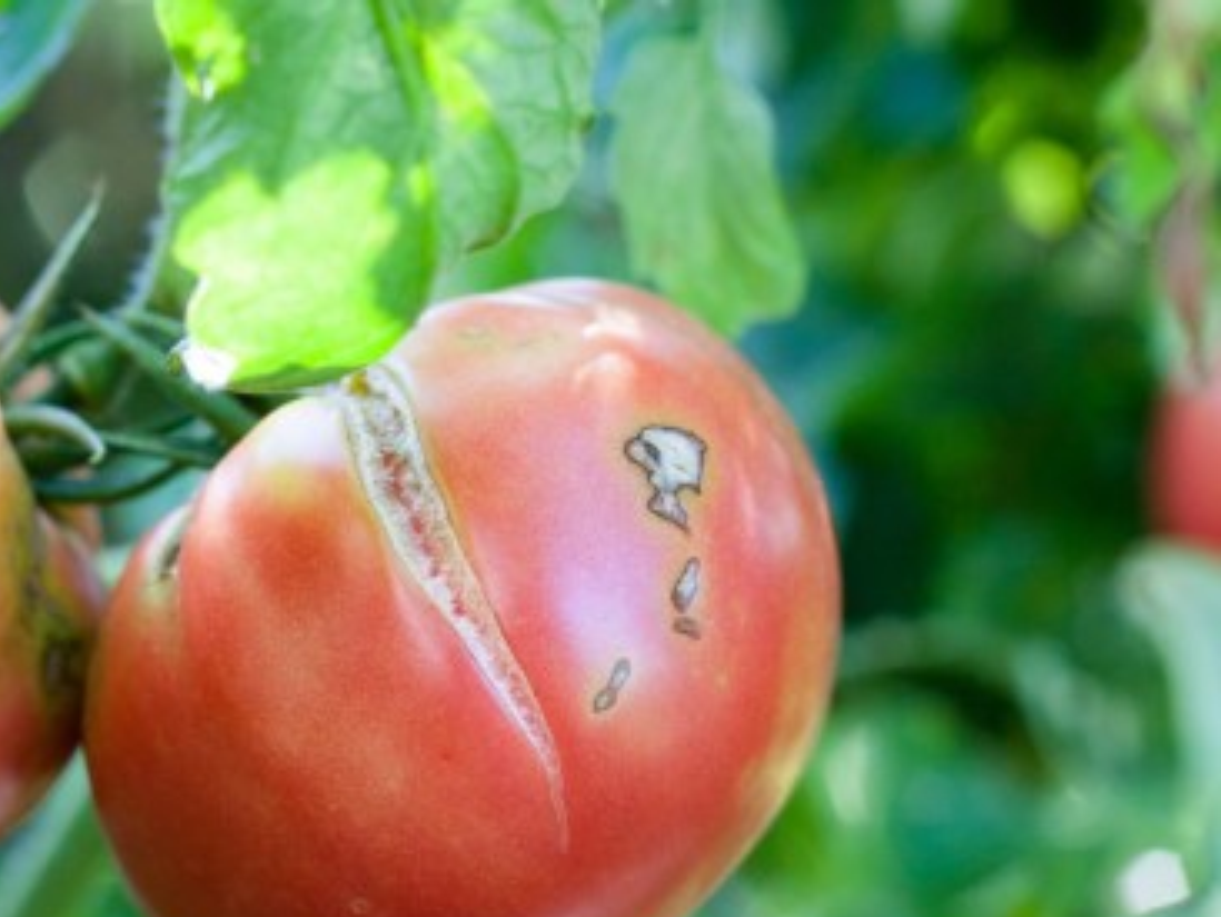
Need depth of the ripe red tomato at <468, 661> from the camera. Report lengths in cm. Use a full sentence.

The estimated depth of the ripe red tomato at <468, 661> from the camera is 43.0 cm.

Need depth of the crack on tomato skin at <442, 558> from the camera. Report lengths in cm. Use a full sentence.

The estimated depth of the crack on tomato skin at <442, 558> from the camera is 43.2 cm.

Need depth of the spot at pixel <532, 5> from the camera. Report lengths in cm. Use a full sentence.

The estimated depth of the spot at pixel <532, 5> from the camera is 42.1 cm.

